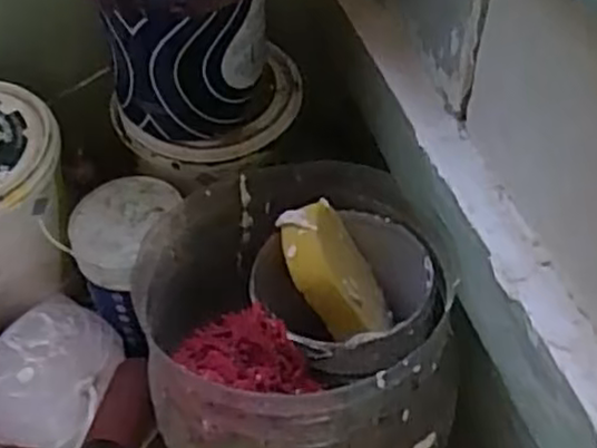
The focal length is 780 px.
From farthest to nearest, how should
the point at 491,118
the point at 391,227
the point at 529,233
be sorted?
1. the point at 391,227
2. the point at 491,118
3. the point at 529,233

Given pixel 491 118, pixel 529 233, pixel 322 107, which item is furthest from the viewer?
pixel 322 107

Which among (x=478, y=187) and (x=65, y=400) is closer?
(x=478, y=187)

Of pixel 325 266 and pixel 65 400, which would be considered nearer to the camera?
pixel 325 266

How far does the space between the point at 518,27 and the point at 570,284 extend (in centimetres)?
16.9

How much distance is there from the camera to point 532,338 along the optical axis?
488mm

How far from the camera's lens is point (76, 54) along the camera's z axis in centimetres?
77.2

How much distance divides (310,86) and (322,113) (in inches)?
1.41

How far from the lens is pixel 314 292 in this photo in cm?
61.0

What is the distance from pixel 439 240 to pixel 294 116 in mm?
192

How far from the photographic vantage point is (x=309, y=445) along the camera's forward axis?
52.9cm

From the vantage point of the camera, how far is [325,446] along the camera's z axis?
1.745 ft

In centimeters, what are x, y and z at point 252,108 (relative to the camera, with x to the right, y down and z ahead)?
(-4.2, -10.4, 69.8)

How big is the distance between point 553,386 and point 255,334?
0.213 meters

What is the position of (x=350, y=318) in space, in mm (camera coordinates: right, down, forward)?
(39, 71, 609)

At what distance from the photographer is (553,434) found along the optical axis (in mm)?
484

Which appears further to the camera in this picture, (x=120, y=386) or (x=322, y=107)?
(x=322, y=107)

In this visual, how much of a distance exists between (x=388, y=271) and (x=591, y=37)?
27.7 cm

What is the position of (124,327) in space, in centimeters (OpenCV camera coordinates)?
(-16.6, 9.7, 74.2)

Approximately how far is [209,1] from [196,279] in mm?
230

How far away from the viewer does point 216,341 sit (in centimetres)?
61.5

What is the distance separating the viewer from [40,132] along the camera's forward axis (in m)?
0.721

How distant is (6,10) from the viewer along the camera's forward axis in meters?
0.748
